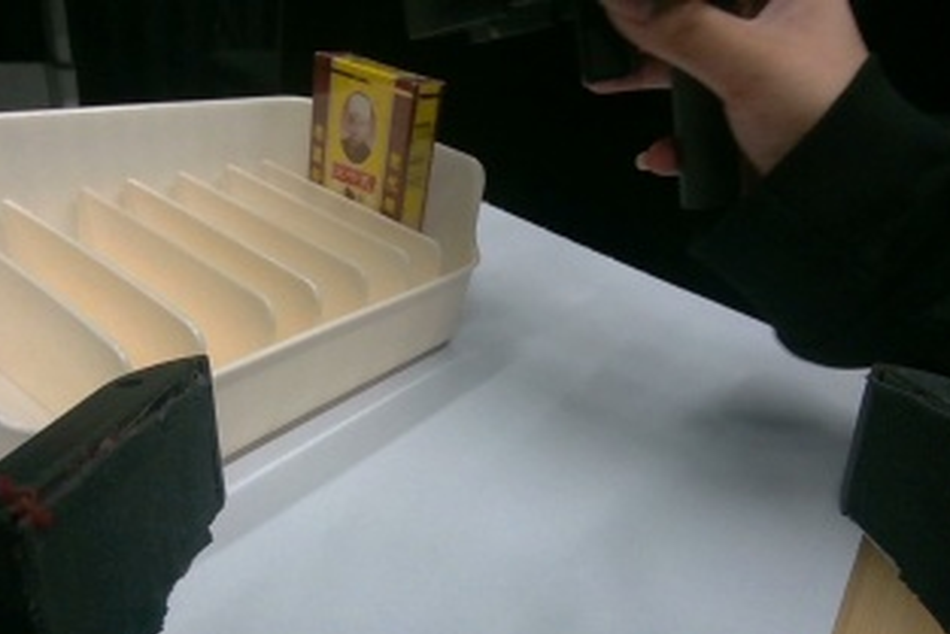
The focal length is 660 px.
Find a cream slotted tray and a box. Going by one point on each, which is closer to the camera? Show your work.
Cream slotted tray: at (71, 247), depth ≈ 23.9 cm
Box: at (374, 98), depth ≈ 30.3 cm
Compare the depths: 23.9 < 30.3
Answer: cream slotted tray
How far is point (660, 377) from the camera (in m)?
0.368
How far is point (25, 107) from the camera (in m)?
1.548
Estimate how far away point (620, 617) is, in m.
0.226
